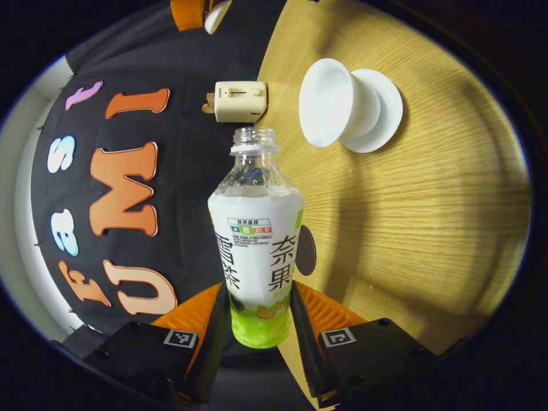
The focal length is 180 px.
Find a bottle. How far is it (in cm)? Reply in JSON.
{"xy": [257, 200], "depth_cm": 8.2}
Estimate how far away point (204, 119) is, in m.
0.554
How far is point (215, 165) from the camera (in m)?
0.576
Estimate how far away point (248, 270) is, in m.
0.095
